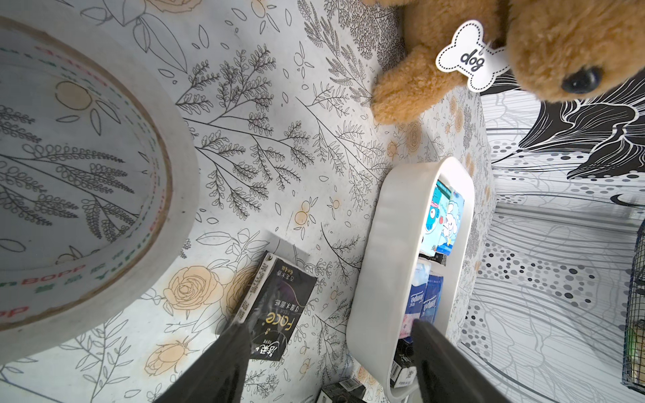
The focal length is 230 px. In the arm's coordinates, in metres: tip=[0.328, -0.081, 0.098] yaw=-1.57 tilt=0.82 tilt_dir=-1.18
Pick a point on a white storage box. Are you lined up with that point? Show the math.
White storage box: at (408, 183)
Spot straight below the gripper: (234, 262)
Gap right in the image ≈ 0.165 m
Gap up in the image ≈ 0.042 m
Image right, in the arm's axes = (cos(yaw), sin(yaw)) = (cos(-1.57), sin(-1.57)) = (0.001, -1.000)
Image up, in the arm's axes = (-sin(yaw), cos(yaw)) = (1.000, 0.001)
Move = gap right × image right + gap up × image up = 0.165 × (0.001, -1.000) + 0.042 × (1.000, 0.001) = (0.042, -0.165) m
Goal = tip + move = (0.328, -0.081) + (0.042, -0.165) = (0.370, -0.246) m
Length of the move = √(0.042² + (-0.165)²) = 0.170 m
Lined up (within 0.02 m)? 0.170 ≥ 0.02, so no
